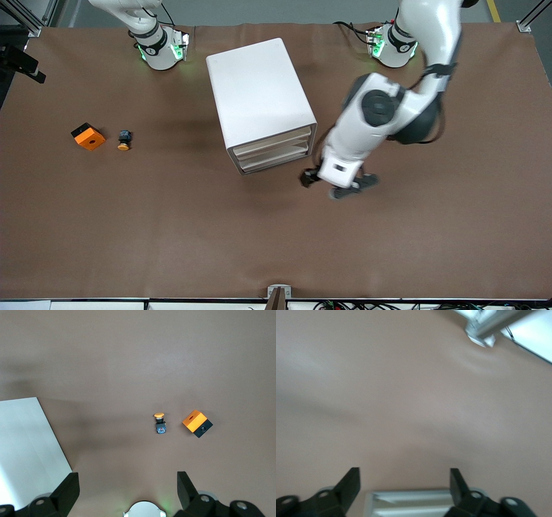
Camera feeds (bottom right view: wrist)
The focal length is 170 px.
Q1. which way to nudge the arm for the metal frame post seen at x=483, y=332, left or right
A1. right

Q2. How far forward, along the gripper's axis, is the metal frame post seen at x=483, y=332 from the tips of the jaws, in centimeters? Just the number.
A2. 26.1

